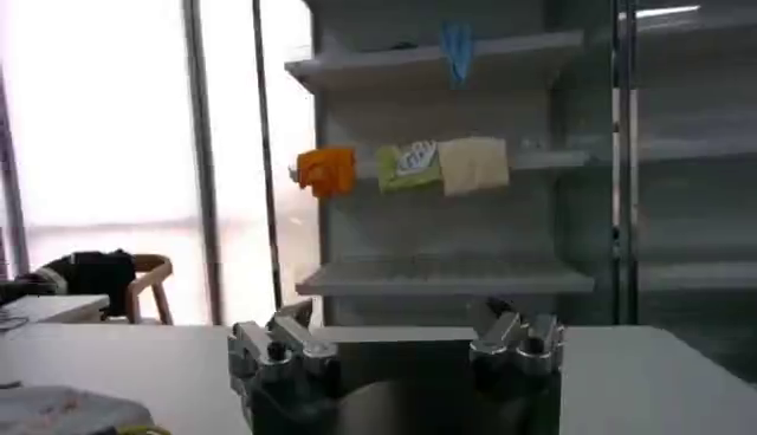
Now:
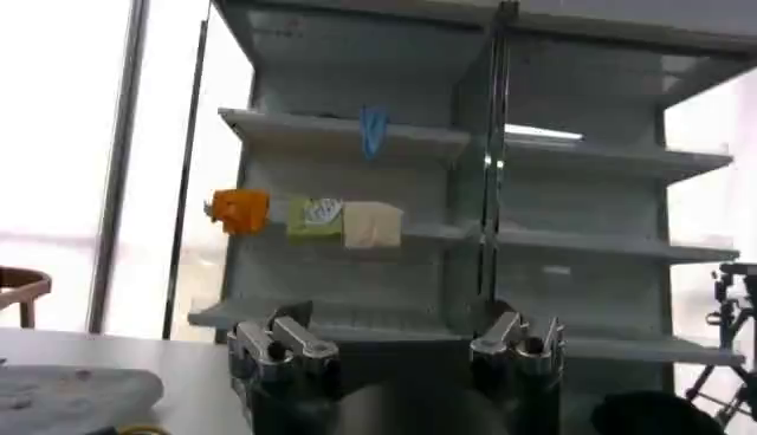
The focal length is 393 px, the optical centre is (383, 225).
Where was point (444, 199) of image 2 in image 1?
[548, 119]
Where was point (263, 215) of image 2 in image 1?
[351, 173]
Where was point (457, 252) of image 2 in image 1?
[573, 179]
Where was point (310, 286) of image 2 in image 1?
[409, 239]
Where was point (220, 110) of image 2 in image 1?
[286, 65]
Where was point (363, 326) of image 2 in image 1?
[478, 278]
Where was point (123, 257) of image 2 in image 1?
[226, 232]
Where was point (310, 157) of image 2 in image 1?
[388, 99]
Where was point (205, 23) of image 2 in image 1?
out of view
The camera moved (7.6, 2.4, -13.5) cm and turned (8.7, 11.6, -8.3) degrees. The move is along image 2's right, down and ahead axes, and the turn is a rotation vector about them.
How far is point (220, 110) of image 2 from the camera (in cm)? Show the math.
In image 1: (286, 65)
Lens distortion: small
Corrected for the turn = (286, 65) rotated by (-8.7, -11.6, 8.3) degrees = (225, 105)
Shift in x = 225 - 220 = 5 px, too small to triangulate
Estimated depth ≈ 139.3 cm
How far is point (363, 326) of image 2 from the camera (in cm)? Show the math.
In image 1: (478, 278)
Lens distortion: small
Corrected for the turn = (478, 278) rotated by (-8.7, -11.6, 8.3) degrees = (386, 346)
Shift in x = 386 - 363 = 23 px
Pixels from centre = 386 - 383 = 3 px
Depth = (focal length * move right - pixels from centre * move ahead) / shift = (393 * 7.6 - 3 * (-13.5)) / 23 = (2986.8 - (-40.5)) / 23 = 3027.3 / 23 = 131.6 cm
